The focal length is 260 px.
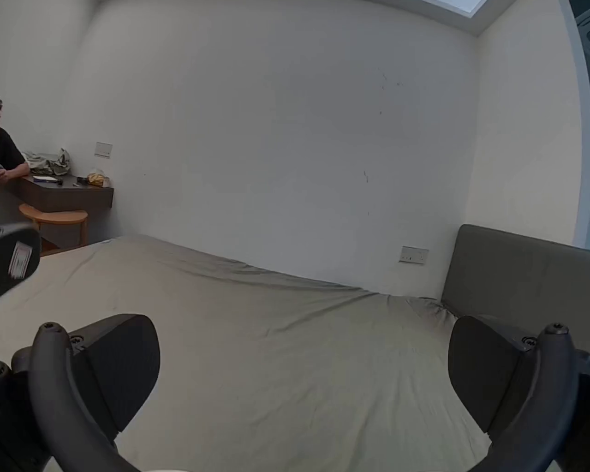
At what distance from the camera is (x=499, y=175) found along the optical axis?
1072 millimetres

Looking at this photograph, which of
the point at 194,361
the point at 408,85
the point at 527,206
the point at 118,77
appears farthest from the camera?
the point at 118,77

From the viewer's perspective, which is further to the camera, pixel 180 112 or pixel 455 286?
pixel 180 112

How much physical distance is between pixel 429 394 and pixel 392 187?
1.087m

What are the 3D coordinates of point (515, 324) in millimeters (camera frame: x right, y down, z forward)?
(861, 394, 766)

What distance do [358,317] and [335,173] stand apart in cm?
77.1

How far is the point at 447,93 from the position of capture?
4.175 ft

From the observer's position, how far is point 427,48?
1228 mm

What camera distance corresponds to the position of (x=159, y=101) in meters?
1.410

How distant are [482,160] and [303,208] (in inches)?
43.87

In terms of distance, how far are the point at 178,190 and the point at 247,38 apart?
1064 mm

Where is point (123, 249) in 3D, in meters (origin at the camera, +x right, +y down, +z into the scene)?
(-0.911, 0.105, 1.213)

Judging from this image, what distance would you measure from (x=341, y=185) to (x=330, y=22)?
1057 mm

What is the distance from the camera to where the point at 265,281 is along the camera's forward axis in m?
1.338

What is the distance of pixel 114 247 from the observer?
119.6 cm

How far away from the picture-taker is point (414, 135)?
133.8cm

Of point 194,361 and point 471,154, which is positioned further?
point 471,154

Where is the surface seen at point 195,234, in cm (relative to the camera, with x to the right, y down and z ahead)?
(-60.5, 0.1, 152.5)

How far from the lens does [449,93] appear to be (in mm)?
1271

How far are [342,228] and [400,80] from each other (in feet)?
3.165

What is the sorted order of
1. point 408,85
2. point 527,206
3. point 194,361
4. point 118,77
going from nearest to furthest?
point 194,361 → point 527,206 → point 408,85 → point 118,77

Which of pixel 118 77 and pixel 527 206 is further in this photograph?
pixel 118 77

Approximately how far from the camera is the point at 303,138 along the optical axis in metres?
1.389
